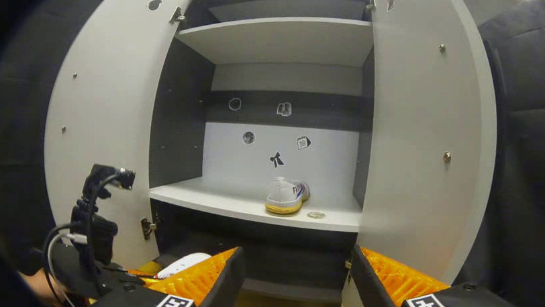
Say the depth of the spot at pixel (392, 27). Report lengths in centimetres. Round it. approximately 21 centimetres
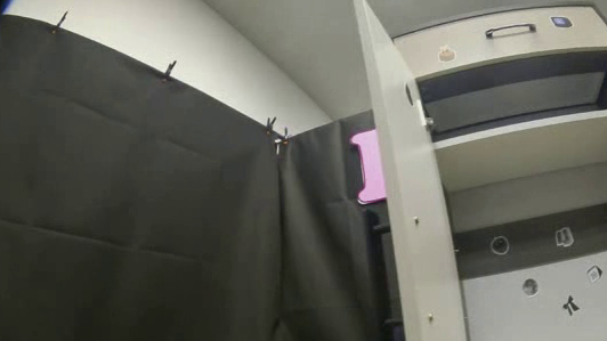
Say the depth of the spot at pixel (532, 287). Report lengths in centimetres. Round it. approximately 58 centimetres
